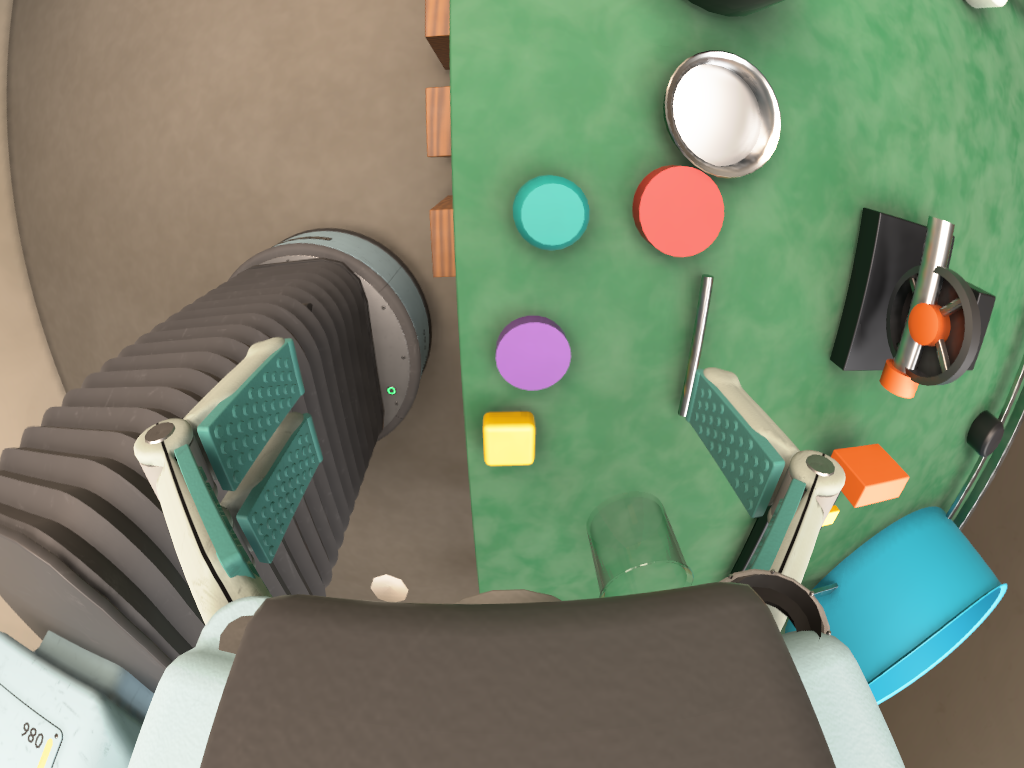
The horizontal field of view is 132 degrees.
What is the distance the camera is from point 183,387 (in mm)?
367

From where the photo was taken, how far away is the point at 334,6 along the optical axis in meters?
0.709

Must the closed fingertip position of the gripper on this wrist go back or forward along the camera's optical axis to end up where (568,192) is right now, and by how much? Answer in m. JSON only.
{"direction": "forward", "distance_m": 0.150}

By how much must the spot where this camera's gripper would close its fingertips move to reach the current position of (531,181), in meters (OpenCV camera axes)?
(0.017, -0.143, 0.151)

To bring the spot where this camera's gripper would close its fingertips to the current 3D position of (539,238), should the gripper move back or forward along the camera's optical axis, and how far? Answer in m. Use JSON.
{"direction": "forward", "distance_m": 0.165}

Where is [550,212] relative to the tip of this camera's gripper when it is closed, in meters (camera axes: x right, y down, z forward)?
(0.030, -0.122, 0.156)

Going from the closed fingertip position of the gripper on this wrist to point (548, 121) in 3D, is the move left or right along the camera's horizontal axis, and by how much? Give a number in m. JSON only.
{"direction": "right", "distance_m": 0.030}

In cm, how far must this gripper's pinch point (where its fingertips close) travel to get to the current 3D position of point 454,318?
100.1

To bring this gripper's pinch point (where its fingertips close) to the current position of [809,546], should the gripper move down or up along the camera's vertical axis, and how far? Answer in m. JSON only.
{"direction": "down", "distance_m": 0.029}

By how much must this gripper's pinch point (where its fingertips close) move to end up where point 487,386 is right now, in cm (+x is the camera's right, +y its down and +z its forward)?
(-1.7, -0.2, 25.0)

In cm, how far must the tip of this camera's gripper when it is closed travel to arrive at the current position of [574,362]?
25.0

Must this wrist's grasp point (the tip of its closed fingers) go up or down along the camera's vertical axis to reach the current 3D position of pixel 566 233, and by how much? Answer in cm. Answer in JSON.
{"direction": "up", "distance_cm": 10.9}

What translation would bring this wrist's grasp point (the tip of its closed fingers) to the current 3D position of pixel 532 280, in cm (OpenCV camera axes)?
(2.0, -8.4, 20.6)

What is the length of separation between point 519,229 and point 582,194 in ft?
0.166

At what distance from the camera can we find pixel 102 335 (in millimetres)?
1060

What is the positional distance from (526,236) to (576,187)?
0.049 meters

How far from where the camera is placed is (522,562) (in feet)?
1.641

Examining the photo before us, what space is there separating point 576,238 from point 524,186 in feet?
0.170

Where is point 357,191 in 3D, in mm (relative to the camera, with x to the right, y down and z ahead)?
(-364, -453, 941)

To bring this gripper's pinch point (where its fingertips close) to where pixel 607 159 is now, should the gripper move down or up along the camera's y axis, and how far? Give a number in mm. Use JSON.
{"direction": "up", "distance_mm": 169}
